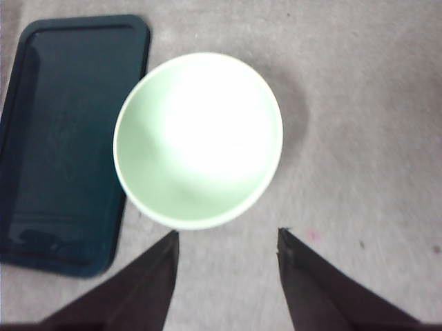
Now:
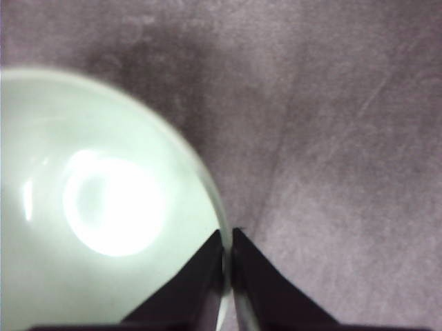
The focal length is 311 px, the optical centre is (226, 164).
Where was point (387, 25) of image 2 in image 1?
[360, 59]
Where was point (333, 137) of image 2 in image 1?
[338, 116]
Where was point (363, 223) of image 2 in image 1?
[360, 162]
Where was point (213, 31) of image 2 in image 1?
[268, 67]
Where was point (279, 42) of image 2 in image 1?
[304, 70]
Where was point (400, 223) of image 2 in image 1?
[381, 161]
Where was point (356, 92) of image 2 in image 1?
[347, 92]
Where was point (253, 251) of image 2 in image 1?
on the gripper
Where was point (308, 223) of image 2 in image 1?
[327, 165]
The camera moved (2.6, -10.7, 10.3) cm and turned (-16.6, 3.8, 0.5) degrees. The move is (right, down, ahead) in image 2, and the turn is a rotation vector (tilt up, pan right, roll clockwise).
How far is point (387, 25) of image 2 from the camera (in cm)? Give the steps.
Match in image 1: (360, 59)
Lens distortion: small
With the camera's turn undone = (360, 59) rotated by (16.6, -3.8, -0.5) degrees = (353, -52)
Shift in y = -52 − 25 = -77 px
Pixels from centre = -52 − 164 = -216 px
Depth = (focal length × move down − pixels from centre × move ahead) / shift = (311 × (-10.7) − (-216) × 10.3) / (-77) = (-3327.7 − (-2224.8)) / (-77) = -1102.9 / (-77) = 14.3 cm
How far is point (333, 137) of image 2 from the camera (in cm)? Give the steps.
Match in image 1: (338, 116)
Lens distortion: small
With the camera's turn undone = (338, 116) rotated by (16.6, -3.8, -0.5) degrees = (323, 18)
Shift in y = 18 − 137 = -119 px
Pixels from centre = 18 − 164 = -146 px
Depth = (focal length × move down − pixels from centre × move ahead) / shift = (311 × (-10.7) − (-146) × 10.3) / (-119) = (-3327.7 − (-1503.8)) / (-119) = -1823.9 / (-119) = 15.3 cm
